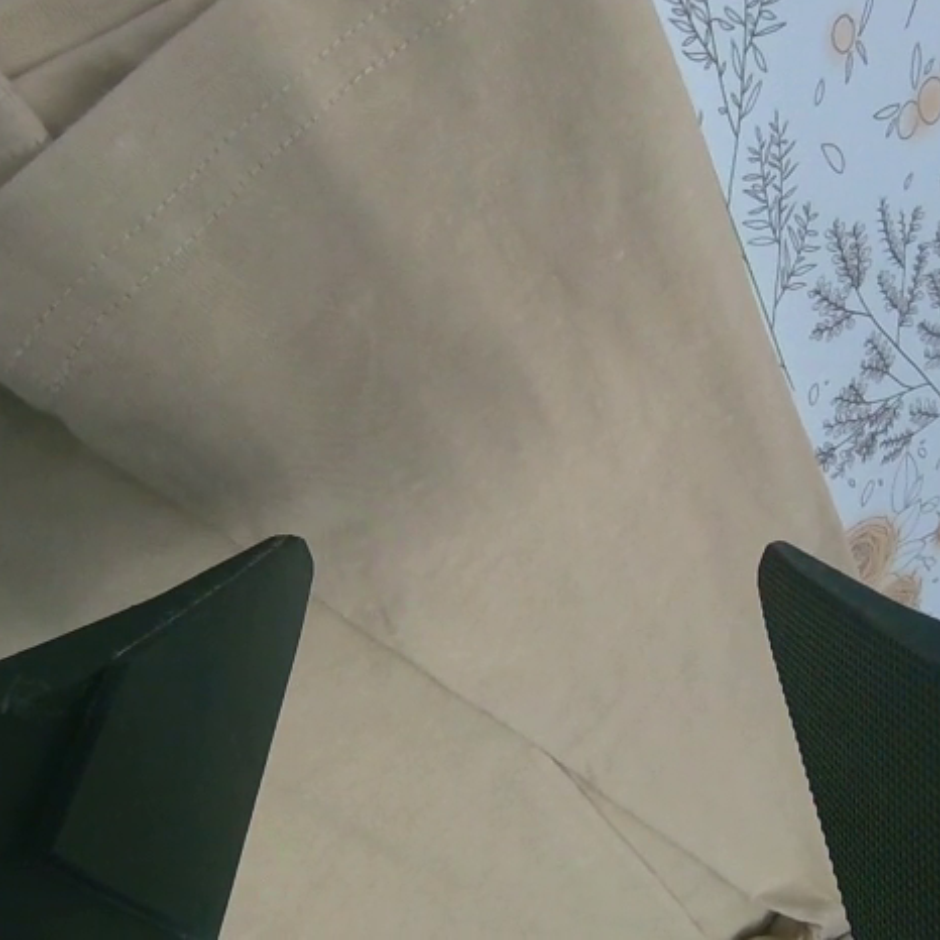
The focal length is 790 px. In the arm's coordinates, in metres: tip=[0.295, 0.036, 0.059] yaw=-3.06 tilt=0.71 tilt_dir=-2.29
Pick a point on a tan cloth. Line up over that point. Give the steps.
Tan cloth: pixel (360, 269)
Going straight down, the gripper lands at: (427, 475)
Offset right in the picture ≈ -0.013 m
Offset up in the picture ≈ 0.048 m
Picture right, in the arm's axes = (cos(yaw), sin(yaw)) = (cos(-3.06), sin(-3.06)) = (-0.997, -0.082)
Picture up, in the arm's axes = (-sin(yaw), cos(yaw)) = (0.082, -0.997)
Move = offset right × picture right + offset up × picture up = -0.013 × (-0.997, -0.082) + 0.048 × (0.082, -0.997) = (0.017, -0.047) m
Goal = tip + move = (0.295, 0.036) + (0.017, -0.047) = (0.312, -0.011) m
Distance to move = √(0.017² + (-0.047)²) = 0.050 m
Lined up before the move (within 0.02 m)? 0.050 ≥ 0.02, so no
